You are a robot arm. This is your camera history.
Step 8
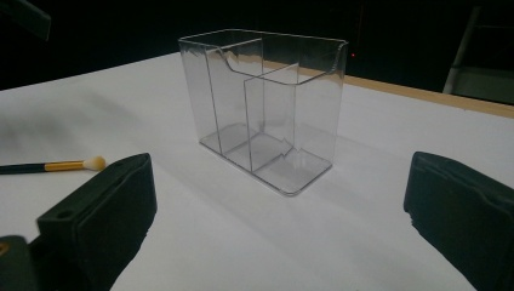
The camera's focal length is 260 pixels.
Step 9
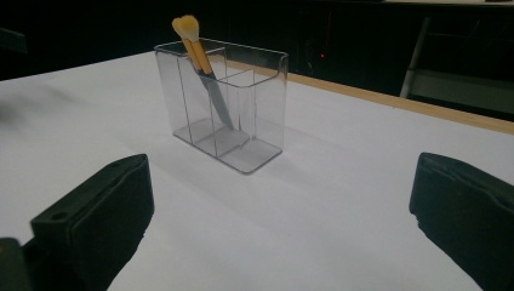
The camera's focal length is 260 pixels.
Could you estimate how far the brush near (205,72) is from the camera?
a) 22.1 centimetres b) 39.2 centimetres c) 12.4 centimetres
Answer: a
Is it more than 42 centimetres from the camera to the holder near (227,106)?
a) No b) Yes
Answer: a
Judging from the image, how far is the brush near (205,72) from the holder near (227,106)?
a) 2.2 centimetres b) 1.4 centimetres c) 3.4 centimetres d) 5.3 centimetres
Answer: c
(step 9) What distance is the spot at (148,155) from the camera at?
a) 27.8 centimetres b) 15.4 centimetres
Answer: a
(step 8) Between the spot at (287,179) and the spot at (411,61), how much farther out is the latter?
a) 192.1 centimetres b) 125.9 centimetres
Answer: b
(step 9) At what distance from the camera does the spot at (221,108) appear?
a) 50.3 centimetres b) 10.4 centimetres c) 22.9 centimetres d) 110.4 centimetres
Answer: c
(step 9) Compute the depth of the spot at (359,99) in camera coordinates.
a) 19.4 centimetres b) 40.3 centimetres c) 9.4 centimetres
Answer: b
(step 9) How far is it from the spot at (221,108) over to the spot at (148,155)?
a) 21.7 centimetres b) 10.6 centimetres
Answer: b
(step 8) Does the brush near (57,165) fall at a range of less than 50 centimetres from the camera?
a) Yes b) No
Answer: a
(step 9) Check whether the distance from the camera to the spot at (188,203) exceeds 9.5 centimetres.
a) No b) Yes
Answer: b
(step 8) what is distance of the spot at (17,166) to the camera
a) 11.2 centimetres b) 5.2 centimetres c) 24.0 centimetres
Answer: c
